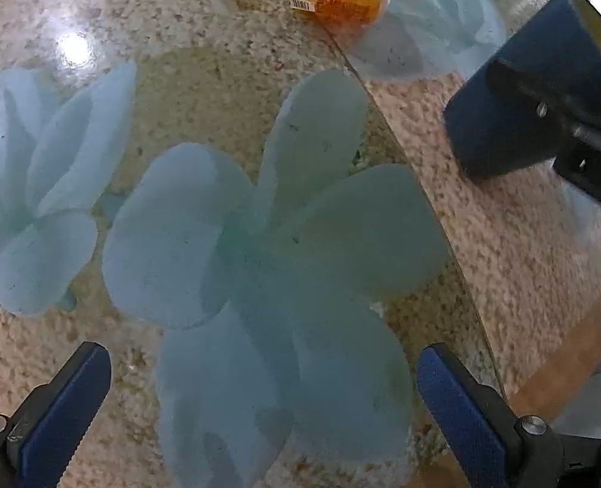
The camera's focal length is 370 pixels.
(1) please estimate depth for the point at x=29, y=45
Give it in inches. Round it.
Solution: 6
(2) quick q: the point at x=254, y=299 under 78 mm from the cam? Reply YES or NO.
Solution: NO
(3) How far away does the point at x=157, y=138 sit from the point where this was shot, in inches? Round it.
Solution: 7
